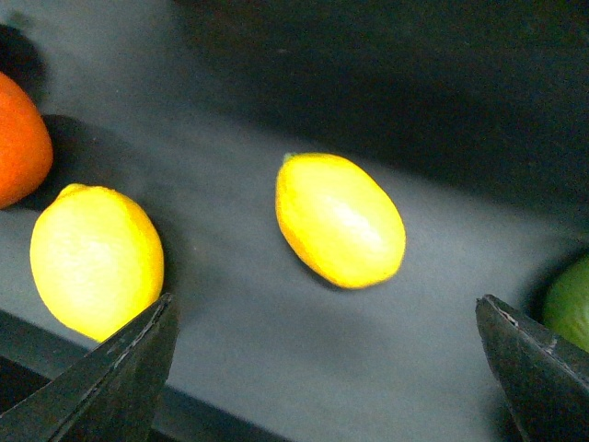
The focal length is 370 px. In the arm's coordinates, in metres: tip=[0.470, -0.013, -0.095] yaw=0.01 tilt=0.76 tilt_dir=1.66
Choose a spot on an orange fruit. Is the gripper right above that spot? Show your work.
Orange fruit: at (18, 138)
Going straight down, the gripper lands at: (319, 310)
Offset right in the image ≈ -0.183 m
Offset up in the image ≈ 0.097 m
Image right, in the arm's axes = (cos(yaw), sin(yaw)) = (cos(0.01), sin(0.01)) = (1.000, 0.010)
Image up, in the arm's axes = (-sin(yaw), cos(yaw)) = (-0.010, 1.000)
Move = offset right × image right + offset up × image up = -0.183 × (1.000, 0.010) + 0.097 × (-0.010, 1.000) = (-0.184, 0.095) m
Target = tip + move = (0.470, -0.013) + (-0.184, 0.095) = (0.286, 0.082) m
Distance to move = √((-0.184)² + 0.095²) = 0.207 m
Lined up (within 0.02 m)? 0.207 ≥ 0.02, so no
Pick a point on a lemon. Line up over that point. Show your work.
Lemon: at (340, 220)
Going straight down, the gripper lands at: (319, 310)
Offset right in the image ≈ 0.010 m
Offset up in the image ≈ 0.044 m
Image right, in the arm's axes = (cos(yaw), sin(yaw)) = (cos(0.01), sin(0.01)) = (1.000, 0.010)
Image up, in the arm's axes = (-sin(yaw), cos(yaw)) = (-0.010, 1.000)
Move = offset right × image right + offset up × image up = 0.010 × (1.000, 0.010) + 0.044 × (-0.010, 1.000) = (0.010, 0.044) m
Target = tip + move = (0.470, -0.013) + (0.010, 0.044) = (0.480, 0.031) m
Distance to move = √(0.010² + 0.044²) = 0.045 m
Lined up to begin with (within 0.02 m)? 0.045 ≥ 0.02, so no
